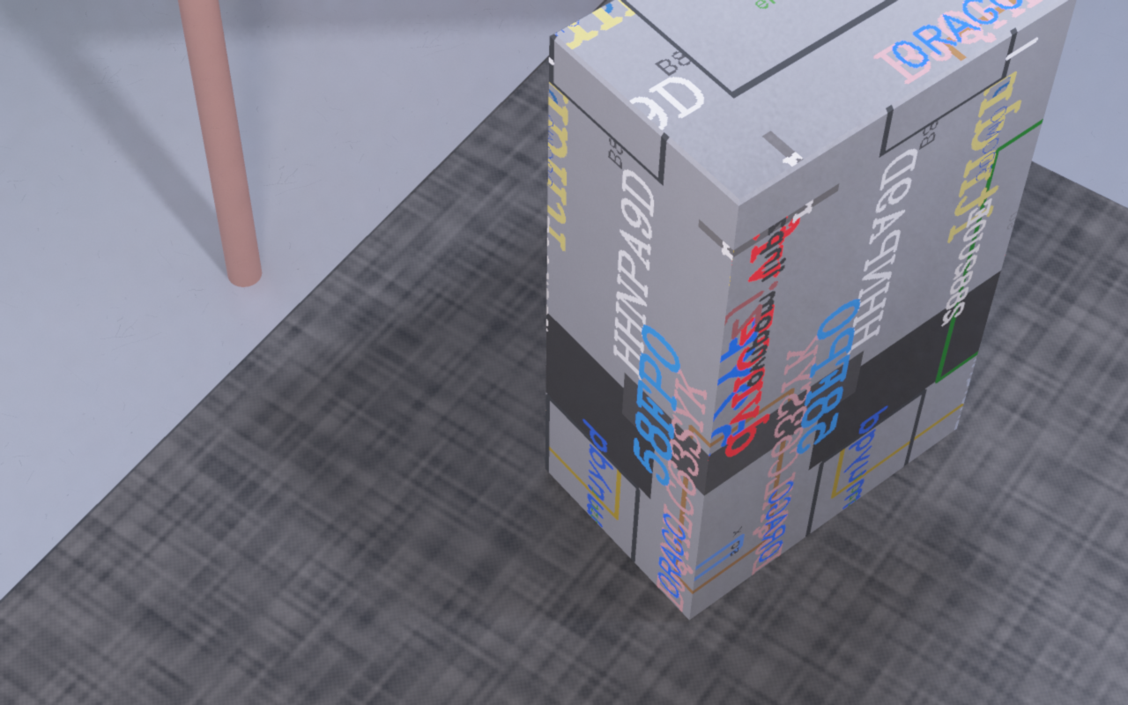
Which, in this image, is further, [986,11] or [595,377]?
[595,377]

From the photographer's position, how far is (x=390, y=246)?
2.130 feet

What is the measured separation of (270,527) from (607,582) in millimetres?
95

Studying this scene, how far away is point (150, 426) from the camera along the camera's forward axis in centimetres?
164.3

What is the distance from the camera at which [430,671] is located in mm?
561

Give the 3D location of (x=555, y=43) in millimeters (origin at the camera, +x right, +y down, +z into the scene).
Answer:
(-2, -67, 464)

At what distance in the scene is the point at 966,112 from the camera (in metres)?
0.477

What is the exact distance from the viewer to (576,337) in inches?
21.07

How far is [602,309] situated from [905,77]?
0.099 meters

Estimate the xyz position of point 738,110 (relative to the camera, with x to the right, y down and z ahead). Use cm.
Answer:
(3.7, -5.1, 45.0)

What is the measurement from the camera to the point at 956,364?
0.576 m

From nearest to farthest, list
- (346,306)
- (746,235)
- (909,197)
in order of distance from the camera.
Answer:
(746,235)
(909,197)
(346,306)

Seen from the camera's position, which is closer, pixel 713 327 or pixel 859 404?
pixel 713 327

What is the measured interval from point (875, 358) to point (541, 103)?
0.628 ft

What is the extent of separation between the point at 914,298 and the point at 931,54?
8.4 cm

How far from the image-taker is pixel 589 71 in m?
0.458

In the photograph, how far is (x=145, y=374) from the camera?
1673mm
